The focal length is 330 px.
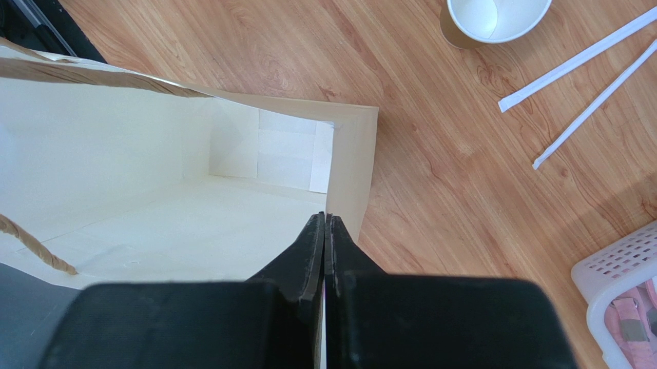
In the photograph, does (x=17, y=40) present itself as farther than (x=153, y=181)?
Yes

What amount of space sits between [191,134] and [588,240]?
484 mm

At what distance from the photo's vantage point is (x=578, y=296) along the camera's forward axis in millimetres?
408

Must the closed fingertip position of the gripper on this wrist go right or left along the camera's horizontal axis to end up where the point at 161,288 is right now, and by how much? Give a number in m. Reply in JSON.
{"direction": "left", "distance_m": 0.016}

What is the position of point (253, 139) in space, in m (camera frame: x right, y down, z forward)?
(-0.085, -0.053, 0.398)

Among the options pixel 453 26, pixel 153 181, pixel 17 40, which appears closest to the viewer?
pixel 453 26

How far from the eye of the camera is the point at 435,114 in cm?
39.2

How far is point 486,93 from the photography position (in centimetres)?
38.1

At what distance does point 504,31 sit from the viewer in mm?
325

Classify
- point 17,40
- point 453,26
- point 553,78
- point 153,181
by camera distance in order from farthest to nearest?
1. point 17,40
2. point 553,78
3. point 153,181
4. point 453,26

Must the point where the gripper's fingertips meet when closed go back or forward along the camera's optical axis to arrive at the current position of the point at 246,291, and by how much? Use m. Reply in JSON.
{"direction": "back", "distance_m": 0.115}

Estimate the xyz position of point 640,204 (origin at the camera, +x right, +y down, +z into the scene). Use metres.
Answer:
(0.368, 0.024, 0.382)

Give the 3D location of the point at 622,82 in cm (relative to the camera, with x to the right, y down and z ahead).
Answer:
(32.7, -11.1, 36.0)

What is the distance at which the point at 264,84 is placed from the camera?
1.342 ft

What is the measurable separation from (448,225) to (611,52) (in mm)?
259

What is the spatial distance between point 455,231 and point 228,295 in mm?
419

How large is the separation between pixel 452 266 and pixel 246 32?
389 mm

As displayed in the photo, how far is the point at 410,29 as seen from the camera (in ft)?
1.244

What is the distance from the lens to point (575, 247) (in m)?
0.398

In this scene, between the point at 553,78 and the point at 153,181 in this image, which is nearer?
the point at 153,181

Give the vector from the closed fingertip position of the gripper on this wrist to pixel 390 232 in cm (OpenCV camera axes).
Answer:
(8.5, 4.6, 27.3)

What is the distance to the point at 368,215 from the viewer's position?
420 millimetres

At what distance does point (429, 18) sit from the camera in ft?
1.230

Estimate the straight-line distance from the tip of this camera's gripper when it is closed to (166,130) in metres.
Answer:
0.256

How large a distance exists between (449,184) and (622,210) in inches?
7.92

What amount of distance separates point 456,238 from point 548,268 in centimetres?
12.0

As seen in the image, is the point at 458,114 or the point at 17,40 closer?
the point at 458,114
